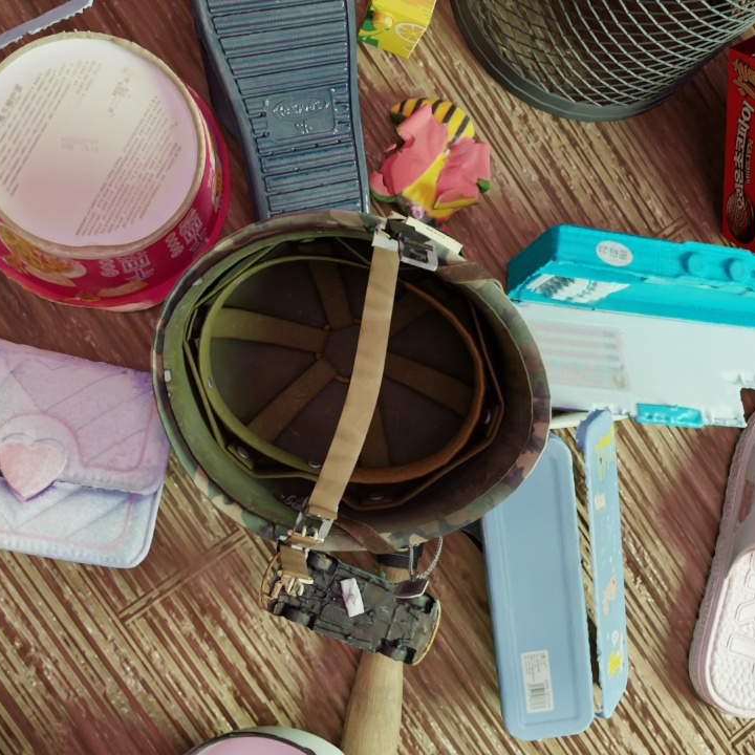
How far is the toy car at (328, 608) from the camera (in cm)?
60.4
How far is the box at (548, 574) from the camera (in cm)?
63.0
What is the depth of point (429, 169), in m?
0.643
